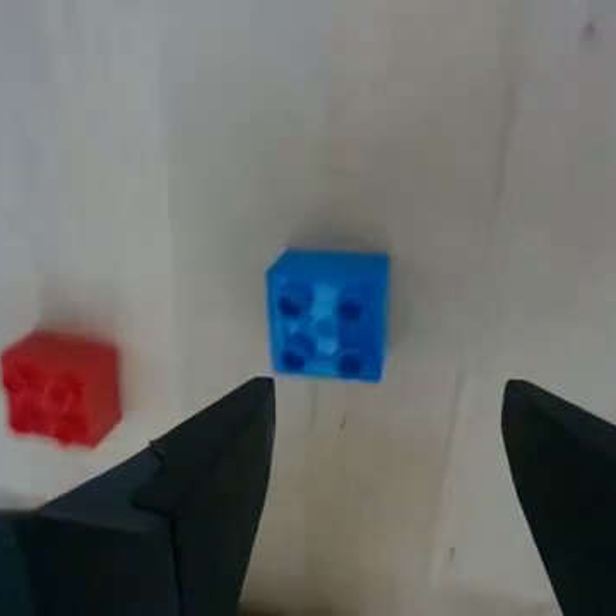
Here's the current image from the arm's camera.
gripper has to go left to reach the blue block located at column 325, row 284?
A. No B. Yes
B
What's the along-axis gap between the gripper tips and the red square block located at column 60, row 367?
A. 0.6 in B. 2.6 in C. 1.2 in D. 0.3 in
B
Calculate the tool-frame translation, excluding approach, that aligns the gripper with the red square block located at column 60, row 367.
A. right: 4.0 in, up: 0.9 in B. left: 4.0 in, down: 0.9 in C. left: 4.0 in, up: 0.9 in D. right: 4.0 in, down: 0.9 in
B
